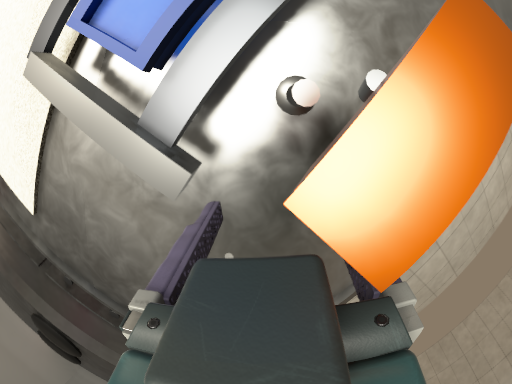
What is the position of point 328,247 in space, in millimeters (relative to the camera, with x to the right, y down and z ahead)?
(110, 84, 311)

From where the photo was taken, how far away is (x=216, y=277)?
1.73 inches

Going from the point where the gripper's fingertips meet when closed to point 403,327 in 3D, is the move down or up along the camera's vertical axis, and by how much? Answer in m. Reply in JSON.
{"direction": "down", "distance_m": 0.025}

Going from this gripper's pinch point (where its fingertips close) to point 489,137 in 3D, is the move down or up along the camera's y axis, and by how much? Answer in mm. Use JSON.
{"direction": "up", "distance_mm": 23}

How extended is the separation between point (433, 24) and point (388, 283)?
58mm

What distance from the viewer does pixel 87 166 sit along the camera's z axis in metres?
0.27

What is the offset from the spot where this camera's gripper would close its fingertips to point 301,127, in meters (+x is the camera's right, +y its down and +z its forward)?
(0.041, -0.088, 0.079)

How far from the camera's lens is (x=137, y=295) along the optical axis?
2.92 inches

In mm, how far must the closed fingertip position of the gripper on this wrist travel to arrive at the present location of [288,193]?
115

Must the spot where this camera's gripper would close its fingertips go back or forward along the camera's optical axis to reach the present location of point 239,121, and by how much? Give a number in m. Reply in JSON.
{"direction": "forward", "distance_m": 0.077}

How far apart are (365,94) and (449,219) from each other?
0.445ft

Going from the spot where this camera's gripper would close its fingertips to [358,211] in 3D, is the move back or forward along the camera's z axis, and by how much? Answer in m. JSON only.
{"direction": "back", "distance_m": 0.129}

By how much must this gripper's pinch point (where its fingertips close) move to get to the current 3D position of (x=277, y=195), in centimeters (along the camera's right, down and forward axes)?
(1.5, -0.7, 11.2)

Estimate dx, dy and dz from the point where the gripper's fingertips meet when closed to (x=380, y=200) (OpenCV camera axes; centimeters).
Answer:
(1.1, -1.0, -13.1)

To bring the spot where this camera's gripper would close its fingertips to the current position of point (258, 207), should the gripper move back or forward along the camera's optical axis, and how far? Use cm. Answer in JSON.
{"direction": "forward", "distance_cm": 11.9}

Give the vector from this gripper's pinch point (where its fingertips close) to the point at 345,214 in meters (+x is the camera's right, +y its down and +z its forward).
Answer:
(0.004, -0.007, -0.129)

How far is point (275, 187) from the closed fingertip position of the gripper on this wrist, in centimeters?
11.0

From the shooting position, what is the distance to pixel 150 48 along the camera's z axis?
126 mm

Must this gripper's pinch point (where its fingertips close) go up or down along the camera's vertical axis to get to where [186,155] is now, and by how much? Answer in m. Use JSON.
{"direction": "up", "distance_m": 0.044}

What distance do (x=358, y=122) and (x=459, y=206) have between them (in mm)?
29
